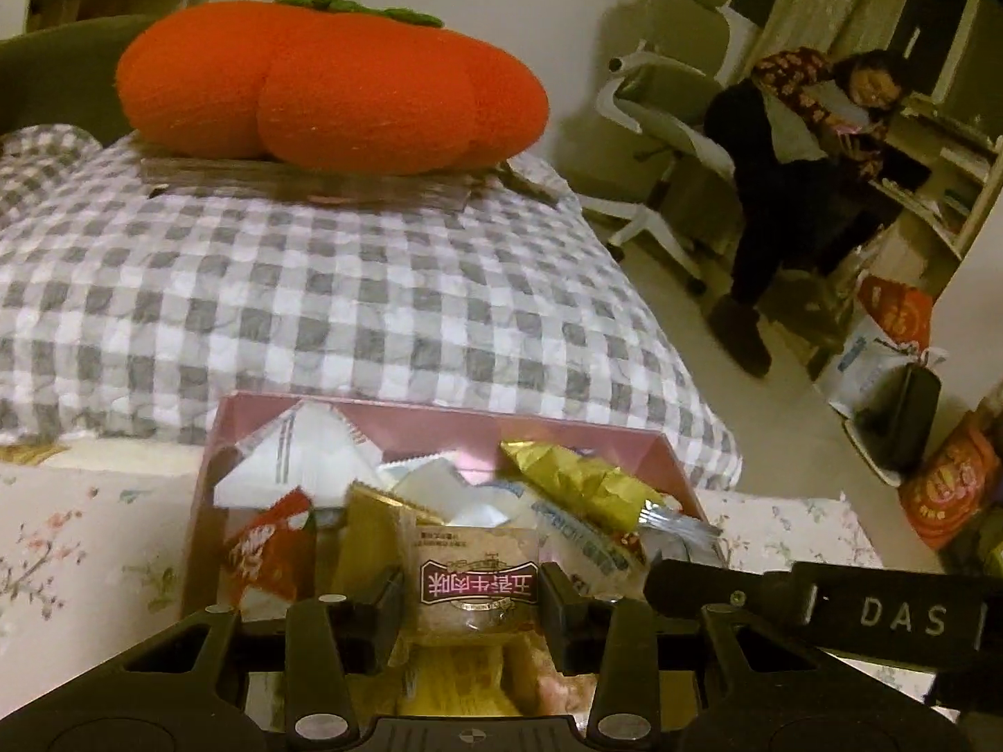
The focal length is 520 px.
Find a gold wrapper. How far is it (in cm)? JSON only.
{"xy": [602, 493], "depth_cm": 22.4}
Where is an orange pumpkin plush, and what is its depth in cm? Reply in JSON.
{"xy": [317, 90], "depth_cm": 23.7}
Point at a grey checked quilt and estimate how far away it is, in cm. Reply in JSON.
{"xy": [120, 305], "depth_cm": 21.4}
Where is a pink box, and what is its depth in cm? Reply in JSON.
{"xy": [405, 431], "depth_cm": 26.8}
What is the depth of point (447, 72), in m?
0.273
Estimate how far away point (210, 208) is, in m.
0.281
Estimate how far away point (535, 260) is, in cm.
34.9
